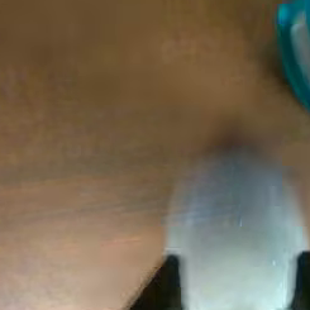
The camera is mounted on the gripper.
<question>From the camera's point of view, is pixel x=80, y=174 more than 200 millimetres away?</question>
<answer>yes</answer>
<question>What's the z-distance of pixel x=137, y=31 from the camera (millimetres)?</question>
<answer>Pixel x=137, y=31 sits about 220 millimetres away.</answer>
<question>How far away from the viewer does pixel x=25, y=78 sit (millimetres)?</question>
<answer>Depth: 238 millimetres.</answer>
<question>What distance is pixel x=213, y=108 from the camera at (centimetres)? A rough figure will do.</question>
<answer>The depth is 22 centimetres.</answer>
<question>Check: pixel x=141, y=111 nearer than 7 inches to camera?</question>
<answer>no</answer>
